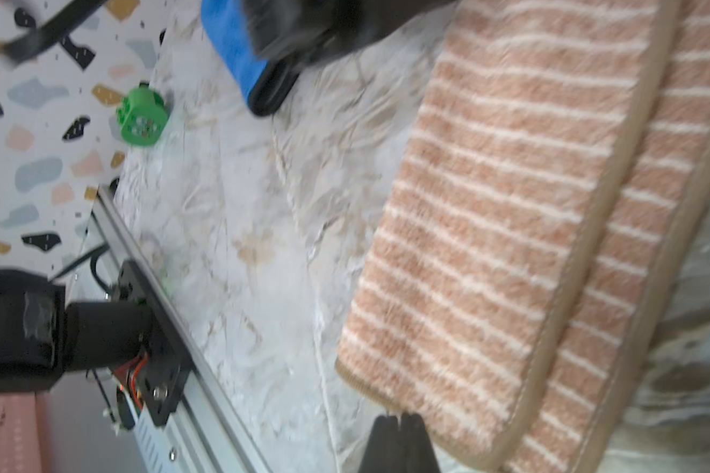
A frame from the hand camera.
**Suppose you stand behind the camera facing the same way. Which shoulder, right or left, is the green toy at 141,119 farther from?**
right

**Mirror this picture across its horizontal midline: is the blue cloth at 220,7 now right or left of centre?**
left

